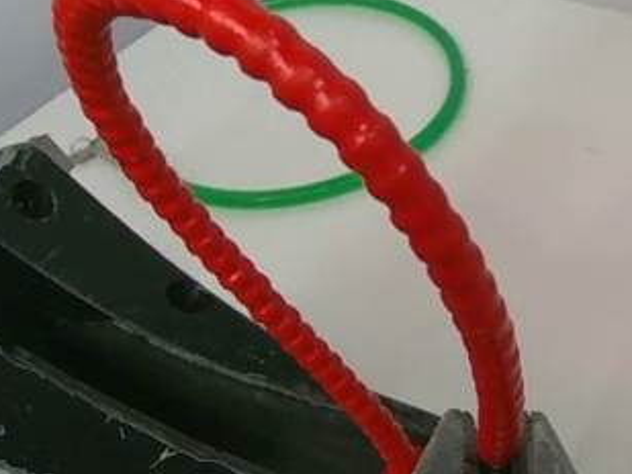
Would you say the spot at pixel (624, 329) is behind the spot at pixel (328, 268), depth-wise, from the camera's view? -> No
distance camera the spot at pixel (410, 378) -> 0.501 m
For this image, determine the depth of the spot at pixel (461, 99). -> 0.689 m
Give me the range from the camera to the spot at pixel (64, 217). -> 0.176 m
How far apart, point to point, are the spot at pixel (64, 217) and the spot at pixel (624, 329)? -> 0.388 m
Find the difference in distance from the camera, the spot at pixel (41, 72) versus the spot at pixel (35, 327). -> 0.720 m
